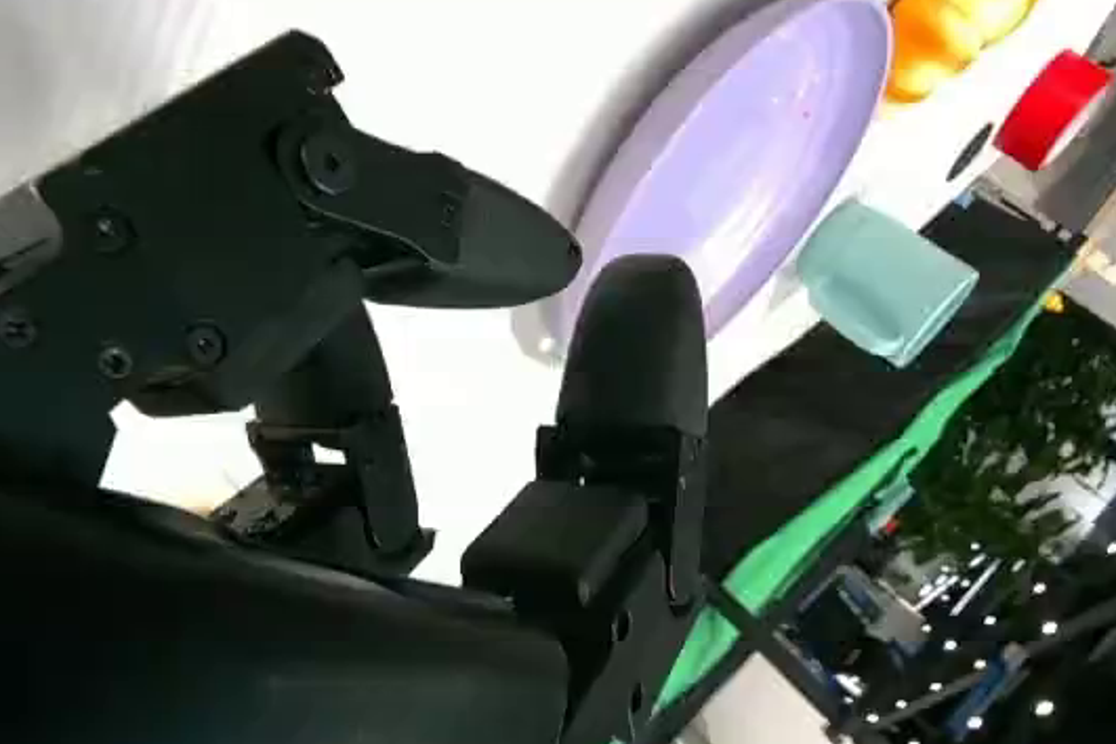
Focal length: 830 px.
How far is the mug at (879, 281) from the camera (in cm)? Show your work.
Actual size: about 8.1 cm
Opposite edges: (843, 335), (912, 232)
Apparent size = sqrt((912 - 843)^2 + (335 - 232)^2) = 124 px
Distance from the camera = focal length * actual size / apparent size = 830 * 8.1 / 124 = 54.2 cm
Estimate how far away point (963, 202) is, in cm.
114.8
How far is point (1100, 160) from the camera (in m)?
1.954
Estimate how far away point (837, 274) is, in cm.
52.8
